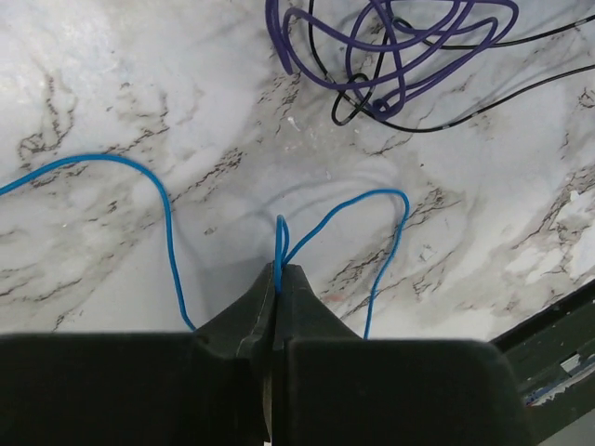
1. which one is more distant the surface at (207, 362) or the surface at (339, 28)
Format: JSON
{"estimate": "surface at (339, 28)"}
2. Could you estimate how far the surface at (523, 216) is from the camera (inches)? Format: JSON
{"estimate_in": 7.5}
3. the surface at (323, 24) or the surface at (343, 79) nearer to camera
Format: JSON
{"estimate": "surface at (323, 24)"}
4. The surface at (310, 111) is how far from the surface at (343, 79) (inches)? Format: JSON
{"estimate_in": 0.7}
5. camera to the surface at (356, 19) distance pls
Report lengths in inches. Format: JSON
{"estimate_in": 5.0}
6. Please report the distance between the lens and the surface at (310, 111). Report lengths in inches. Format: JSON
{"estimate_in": 5.3}
